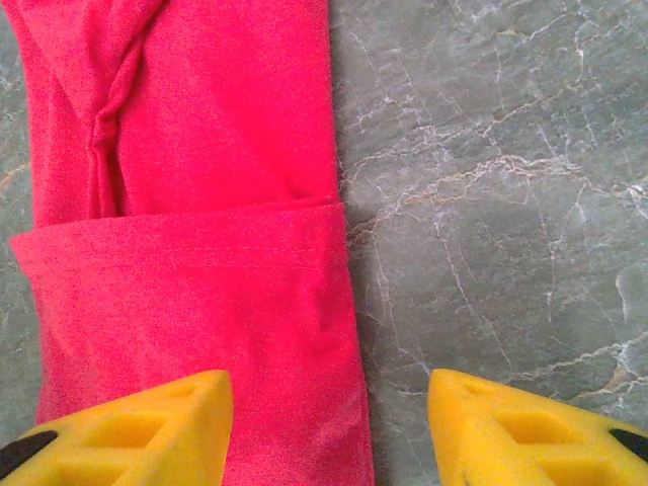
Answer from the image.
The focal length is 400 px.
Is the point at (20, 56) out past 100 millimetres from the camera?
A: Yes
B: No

A

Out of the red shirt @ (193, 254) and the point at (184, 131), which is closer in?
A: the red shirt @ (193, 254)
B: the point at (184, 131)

A

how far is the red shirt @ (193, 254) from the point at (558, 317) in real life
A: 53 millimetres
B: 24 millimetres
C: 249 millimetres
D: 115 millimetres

D

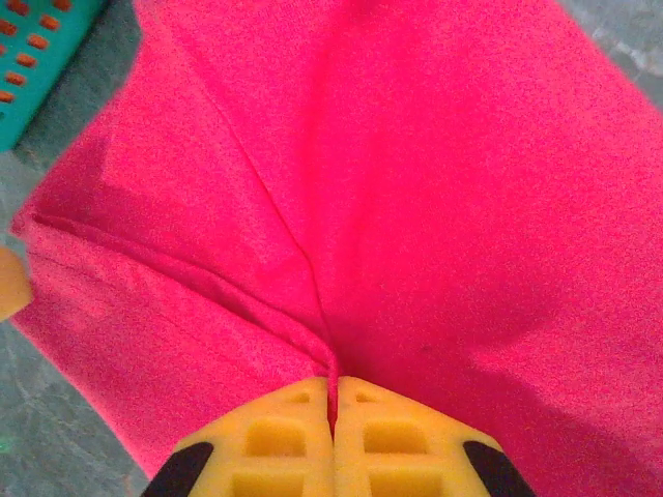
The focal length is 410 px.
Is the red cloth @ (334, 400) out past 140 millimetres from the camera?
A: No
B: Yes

A

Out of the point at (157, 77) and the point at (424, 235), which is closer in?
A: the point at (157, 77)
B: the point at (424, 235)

B

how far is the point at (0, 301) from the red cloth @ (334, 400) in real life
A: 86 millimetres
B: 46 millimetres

A

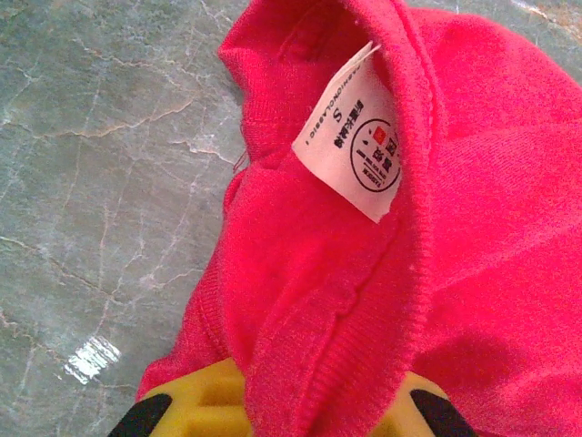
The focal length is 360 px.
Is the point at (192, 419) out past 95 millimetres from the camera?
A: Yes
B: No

B

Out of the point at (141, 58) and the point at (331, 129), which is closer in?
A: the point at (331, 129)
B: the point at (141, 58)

A

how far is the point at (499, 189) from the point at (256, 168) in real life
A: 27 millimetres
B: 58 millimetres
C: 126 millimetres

B

